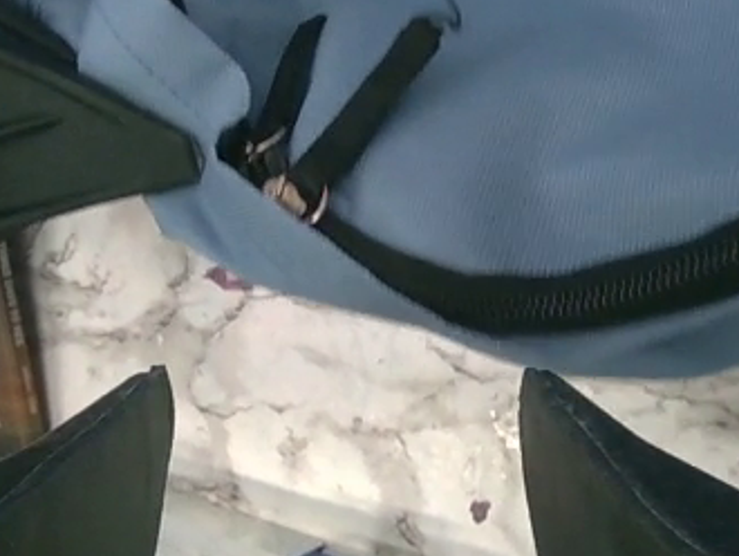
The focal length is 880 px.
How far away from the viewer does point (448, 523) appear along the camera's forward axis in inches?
13.08

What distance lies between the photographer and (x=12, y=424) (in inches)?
17.45

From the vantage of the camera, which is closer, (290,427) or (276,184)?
(276,184)

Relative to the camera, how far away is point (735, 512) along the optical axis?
0.084 m

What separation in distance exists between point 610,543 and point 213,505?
0.331 meters

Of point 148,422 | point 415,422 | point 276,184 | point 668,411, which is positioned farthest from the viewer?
point 415,422

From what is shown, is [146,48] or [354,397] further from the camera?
[354,397]

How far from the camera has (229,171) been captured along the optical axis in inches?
8.22

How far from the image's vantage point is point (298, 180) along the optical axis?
20.2 cm

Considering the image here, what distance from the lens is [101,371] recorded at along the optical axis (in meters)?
0.433

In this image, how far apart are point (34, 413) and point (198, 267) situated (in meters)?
0.127

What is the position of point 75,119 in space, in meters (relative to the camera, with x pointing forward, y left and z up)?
(0.216, 0.073, 0.039)

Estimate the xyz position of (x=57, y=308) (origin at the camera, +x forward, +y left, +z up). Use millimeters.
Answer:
(448, 159, -15)

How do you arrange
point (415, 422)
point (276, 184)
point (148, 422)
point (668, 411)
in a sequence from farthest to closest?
1. point (415, 422)
2. point (668, 411)
3. point (276, 184)
4. point (148, 422)

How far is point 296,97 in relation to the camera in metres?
0.216

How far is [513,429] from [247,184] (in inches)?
6.18

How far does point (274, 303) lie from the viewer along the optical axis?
1.224ft

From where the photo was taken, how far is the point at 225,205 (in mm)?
216

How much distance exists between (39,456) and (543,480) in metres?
0.068

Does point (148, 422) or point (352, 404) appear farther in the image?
point (352, 404)

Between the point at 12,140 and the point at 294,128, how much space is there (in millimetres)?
73

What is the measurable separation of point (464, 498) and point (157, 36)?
20.2cm

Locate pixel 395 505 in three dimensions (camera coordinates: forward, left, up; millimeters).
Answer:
(344, -10, -89)
